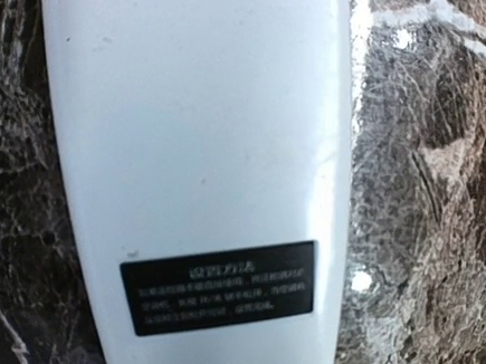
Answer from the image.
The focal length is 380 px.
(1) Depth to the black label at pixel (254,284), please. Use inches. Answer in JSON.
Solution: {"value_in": 2.8}
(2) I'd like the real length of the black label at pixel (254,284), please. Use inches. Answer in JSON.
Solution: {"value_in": 1.4}
